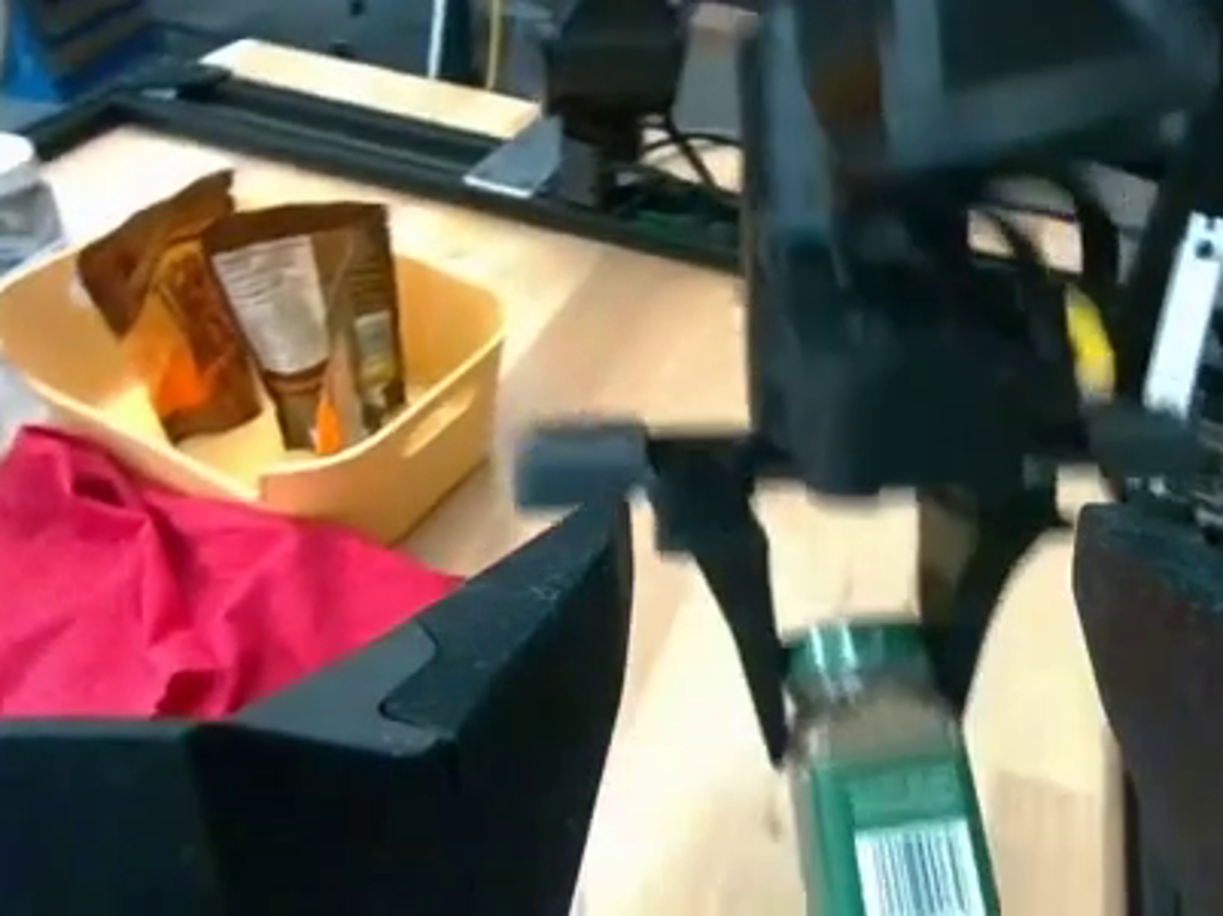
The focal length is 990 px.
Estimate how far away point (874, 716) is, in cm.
25.9
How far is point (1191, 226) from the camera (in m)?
0.53
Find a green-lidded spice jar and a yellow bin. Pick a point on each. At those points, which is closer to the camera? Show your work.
Green-lidded spice jar: at (877, 762), depth ≈ 25.3 cm
Yellow bin: at (372, 488), depth ≈ 39.9 cm
Compare the depths: 25.3 < 39.9
Closer: green-lidded spice jar
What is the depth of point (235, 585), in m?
0.37
